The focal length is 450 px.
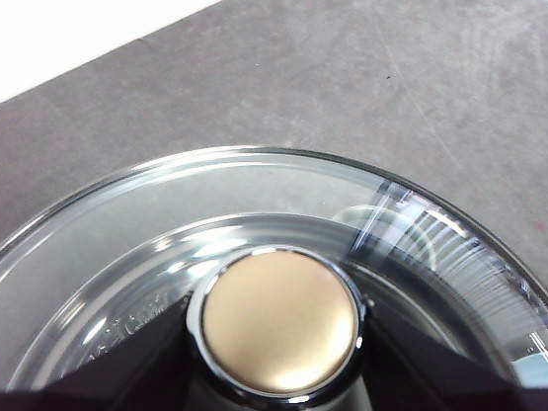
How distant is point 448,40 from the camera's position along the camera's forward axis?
645 millimetres

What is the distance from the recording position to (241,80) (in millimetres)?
573

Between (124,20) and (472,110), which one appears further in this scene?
(124,20)

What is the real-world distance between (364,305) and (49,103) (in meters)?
0.524

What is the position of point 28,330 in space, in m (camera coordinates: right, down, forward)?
(-0.082, 0.042, 0.151)

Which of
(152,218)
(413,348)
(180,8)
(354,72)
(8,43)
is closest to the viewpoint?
(413,348)

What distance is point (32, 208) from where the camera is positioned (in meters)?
0.434

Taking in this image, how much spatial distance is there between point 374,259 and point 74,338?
11.1cm

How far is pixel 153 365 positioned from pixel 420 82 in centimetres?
57.0

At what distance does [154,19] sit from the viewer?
2.066 ft

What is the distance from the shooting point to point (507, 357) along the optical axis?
14.4 cm

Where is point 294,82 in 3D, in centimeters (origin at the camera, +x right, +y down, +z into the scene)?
(2.6, -15.7, 57.4)

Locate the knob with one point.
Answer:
(281, 320)

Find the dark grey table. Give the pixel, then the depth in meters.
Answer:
(350, 85), 0.574 meters

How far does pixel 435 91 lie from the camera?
572 mm

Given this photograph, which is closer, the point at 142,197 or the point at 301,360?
the point at 301,360

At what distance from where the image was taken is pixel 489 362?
0.145 metres

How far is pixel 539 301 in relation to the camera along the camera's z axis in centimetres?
15.2

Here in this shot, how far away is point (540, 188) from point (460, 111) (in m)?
0.134
